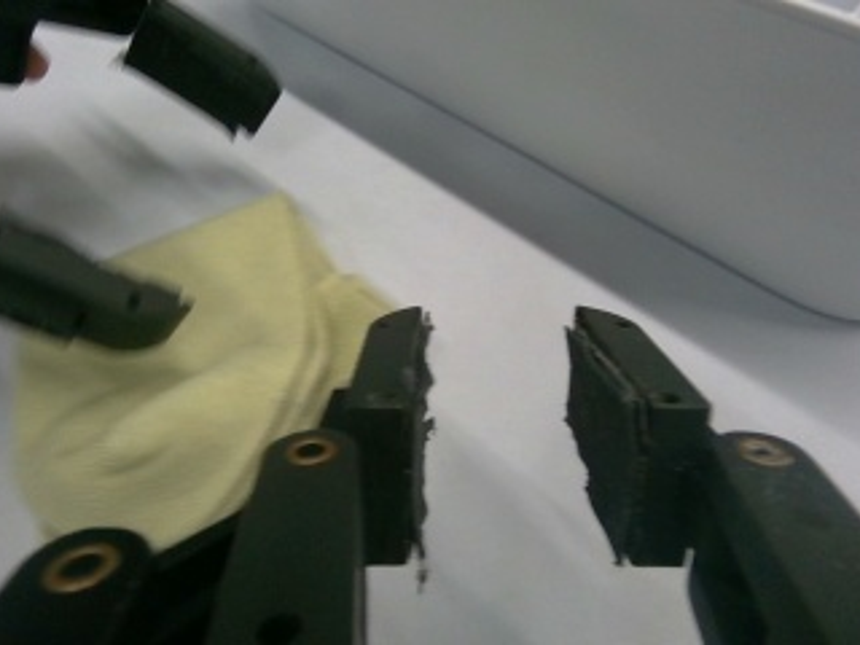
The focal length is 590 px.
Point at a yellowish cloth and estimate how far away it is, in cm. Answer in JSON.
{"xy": [146, 428], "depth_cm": 11.4}
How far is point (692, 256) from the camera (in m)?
0.173
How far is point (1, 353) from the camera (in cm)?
16.9
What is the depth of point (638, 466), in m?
0.069
